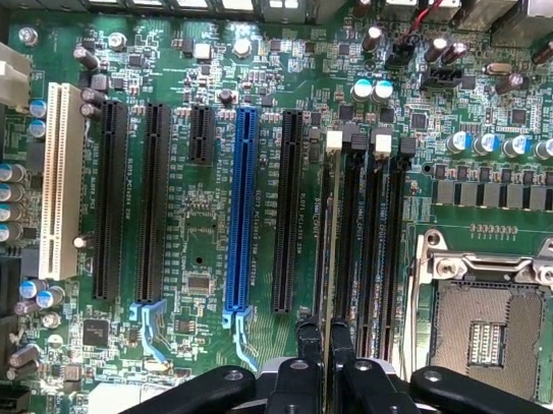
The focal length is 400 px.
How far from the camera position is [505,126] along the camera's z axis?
181 mm

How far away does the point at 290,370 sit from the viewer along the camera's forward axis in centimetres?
10.9

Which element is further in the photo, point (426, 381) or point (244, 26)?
point (244, 26)

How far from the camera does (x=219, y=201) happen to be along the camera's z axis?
0.187 m

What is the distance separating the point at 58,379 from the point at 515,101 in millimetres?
251

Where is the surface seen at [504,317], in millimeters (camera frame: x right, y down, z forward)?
(105, 51, 178)

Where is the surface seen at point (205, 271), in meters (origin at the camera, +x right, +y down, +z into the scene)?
(-0.033, 0.030, 0.187)

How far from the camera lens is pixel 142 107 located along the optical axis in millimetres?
190

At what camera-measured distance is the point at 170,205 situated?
18.9cm

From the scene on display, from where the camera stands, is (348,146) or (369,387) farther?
(348,146)

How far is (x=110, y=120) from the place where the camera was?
18.3cm

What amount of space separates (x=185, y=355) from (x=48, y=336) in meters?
0.067

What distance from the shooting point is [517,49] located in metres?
0.182

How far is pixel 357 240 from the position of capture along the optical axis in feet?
0.596

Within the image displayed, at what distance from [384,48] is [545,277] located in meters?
0.128

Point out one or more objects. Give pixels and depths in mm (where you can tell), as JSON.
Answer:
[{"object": "ram", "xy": [330, 228]}, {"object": "open metal-framed CPU socket", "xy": [489, 323], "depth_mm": 178}]

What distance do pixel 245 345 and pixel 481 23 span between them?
0.180 metres

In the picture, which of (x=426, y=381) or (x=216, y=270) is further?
(x=216, y=270)
